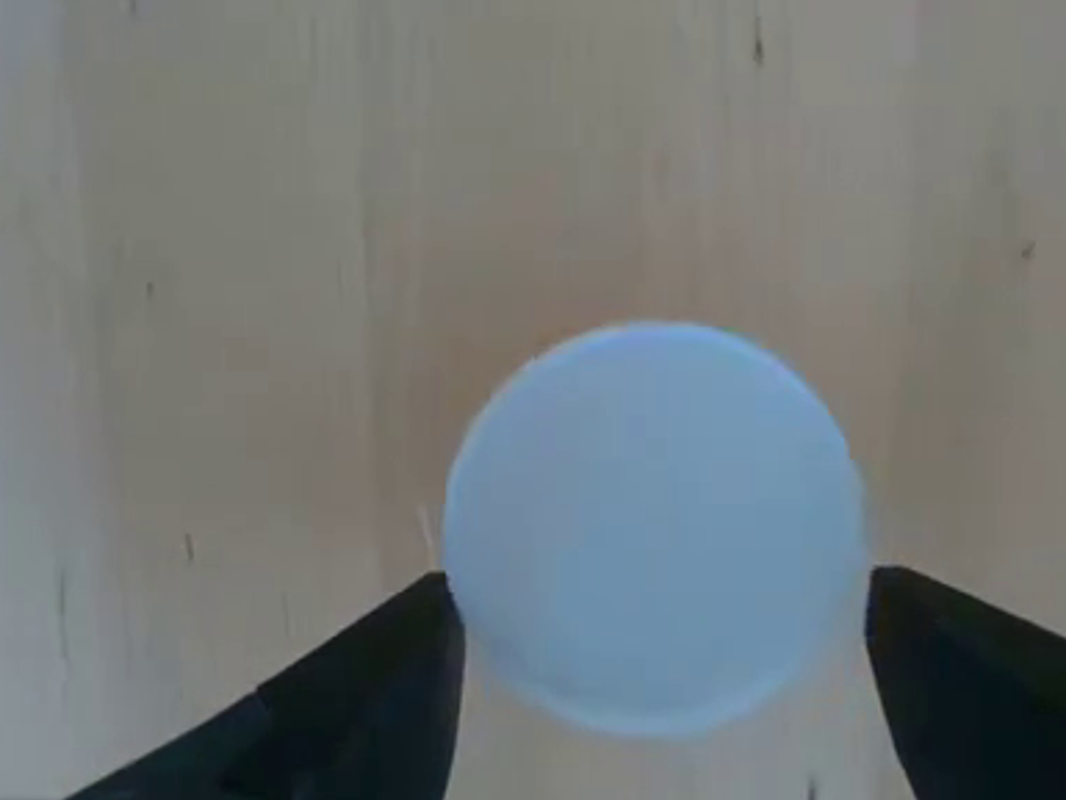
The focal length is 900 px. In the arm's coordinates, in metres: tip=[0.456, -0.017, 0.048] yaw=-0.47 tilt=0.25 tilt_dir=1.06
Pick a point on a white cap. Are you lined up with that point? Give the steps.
White cap: at (654, 543)
Where the gripper would land: (663, 616)
Gap right in the picture ≈ -0.003 m
Gap up in the picture ≈ 0.012 m
Picture right, in the arm's axes = (cos(yaw), sin(yaw)) = (cos(-0.47), sin(-0.47)) = (0.892, -0.453)
Picture up, in the arm's axes = (-sin(yaw), cos(yaw)) = (0.453, 0.892)
Move = gap right × picture right + gap up × picture up = -0.003 × (0.892, -0.453) + 0.012 × (0.453, 0.892) = (0.003, 0.012) m
Goal = tip + move = (0.456, -0.017) + (0.003, 0.012) = (0.459, -0.005) m
Distance to move = √(0.003² + 0.012²) = 0.012 m
Lined up (within 0.02 m)? 0.012 < 0.02, so yes
